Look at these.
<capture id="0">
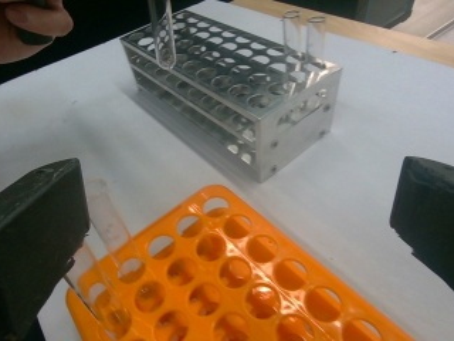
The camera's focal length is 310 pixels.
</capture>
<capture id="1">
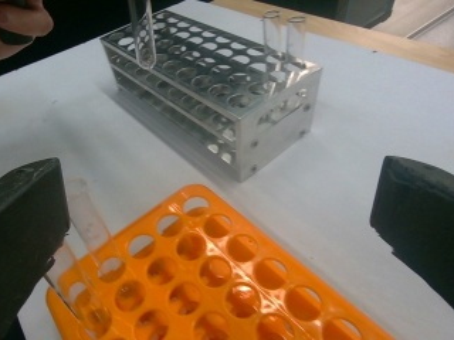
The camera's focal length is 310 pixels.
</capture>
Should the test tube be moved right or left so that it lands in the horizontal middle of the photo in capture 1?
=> Right
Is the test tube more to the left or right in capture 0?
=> Left
